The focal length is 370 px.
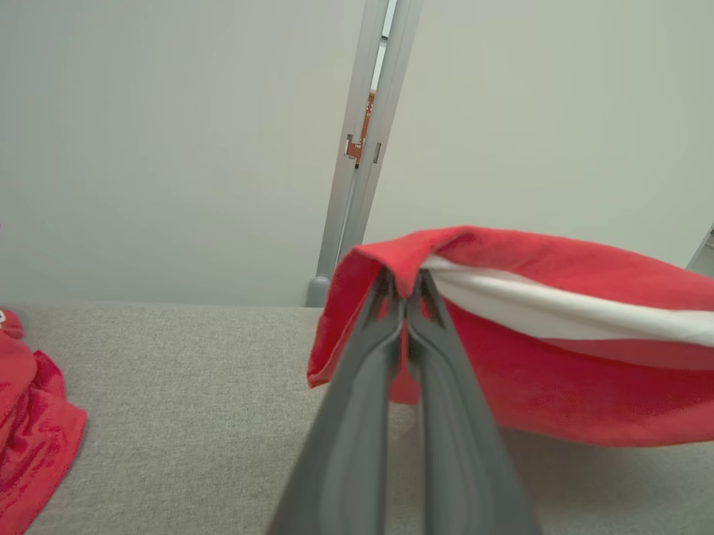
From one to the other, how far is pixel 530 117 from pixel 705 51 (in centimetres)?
42.0

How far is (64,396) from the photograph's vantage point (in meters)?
0.233

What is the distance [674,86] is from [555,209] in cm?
34.1

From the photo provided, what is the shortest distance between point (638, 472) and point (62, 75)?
751mm

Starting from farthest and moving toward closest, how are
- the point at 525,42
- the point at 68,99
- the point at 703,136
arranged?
1. the point at 703,136
2. the point at 525,42
3. the point at 68,99

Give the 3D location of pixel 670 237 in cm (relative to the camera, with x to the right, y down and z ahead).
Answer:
(81.9, -7.8, 86.0)

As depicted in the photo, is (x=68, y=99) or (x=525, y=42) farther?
(x=525, y=42)

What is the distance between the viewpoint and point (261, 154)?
1.877 ft

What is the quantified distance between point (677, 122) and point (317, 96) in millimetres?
770

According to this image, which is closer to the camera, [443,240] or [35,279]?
[443,240]

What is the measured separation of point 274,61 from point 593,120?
1.947ft

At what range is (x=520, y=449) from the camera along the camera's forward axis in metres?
0.261

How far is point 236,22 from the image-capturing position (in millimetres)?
481

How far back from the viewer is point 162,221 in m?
0.591

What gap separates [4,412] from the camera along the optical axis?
0.190m

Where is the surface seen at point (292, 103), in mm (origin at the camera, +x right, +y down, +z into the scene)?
(-96, -246, 544)

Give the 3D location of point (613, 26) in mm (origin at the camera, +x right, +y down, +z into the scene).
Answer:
(454, -430, 574)

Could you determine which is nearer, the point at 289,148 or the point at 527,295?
the point at 527,295

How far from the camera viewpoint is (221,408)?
0.249m

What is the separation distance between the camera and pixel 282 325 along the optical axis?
35.3 centimetres

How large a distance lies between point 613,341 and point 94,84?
62.6 centimetres

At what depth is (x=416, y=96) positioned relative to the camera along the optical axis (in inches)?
22.46

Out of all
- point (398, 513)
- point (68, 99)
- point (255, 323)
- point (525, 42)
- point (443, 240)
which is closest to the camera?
point (443, 240)
